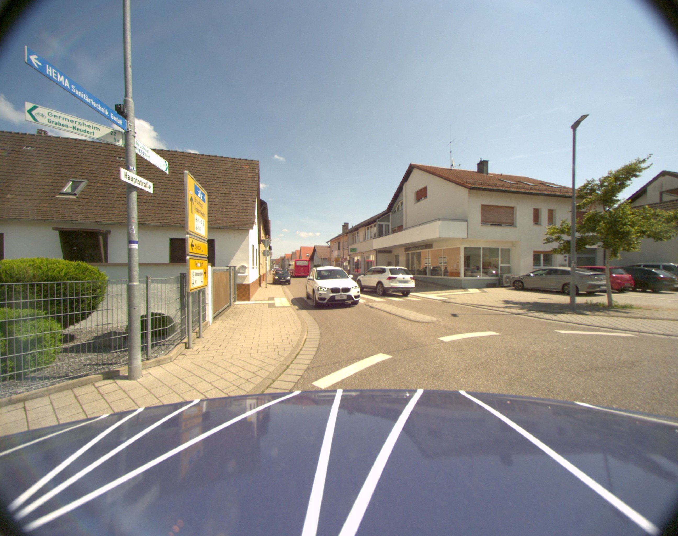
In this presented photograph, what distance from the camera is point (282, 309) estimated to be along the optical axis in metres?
9.76

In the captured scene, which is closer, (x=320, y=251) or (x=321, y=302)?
(x=321, y=302)

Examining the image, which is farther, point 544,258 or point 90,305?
point 544,258

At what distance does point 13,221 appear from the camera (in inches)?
344

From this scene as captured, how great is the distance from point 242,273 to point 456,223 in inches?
532

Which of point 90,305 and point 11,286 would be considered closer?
point 11,286

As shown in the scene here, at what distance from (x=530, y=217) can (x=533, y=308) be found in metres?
11.4

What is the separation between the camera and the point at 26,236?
29.6ft

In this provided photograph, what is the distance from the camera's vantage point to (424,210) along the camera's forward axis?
20764 mm

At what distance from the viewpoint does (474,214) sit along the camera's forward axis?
630 inches

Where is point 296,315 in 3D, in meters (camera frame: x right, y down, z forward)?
(-1.59, 1.61, 8.59)

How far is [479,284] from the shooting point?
1695 cm

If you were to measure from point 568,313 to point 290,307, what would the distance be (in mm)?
10204

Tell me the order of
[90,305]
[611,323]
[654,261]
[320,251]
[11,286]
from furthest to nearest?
1. [320,251]
2. [654,261]
3. [611,323]
4. [90,305]
5. [11,286]

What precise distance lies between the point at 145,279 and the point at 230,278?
3.89 metres

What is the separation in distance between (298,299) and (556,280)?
559 inches

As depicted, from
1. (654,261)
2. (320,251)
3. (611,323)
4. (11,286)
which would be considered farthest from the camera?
(320,251)

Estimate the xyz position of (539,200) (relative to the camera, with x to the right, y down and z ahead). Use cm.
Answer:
(1448, -513, 1732)

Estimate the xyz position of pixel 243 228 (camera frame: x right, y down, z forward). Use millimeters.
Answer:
(-4393, -1901, 10799)

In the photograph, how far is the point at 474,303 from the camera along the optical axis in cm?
1103

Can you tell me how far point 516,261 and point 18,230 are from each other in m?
26.4

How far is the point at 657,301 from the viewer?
425 inches

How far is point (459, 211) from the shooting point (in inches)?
660
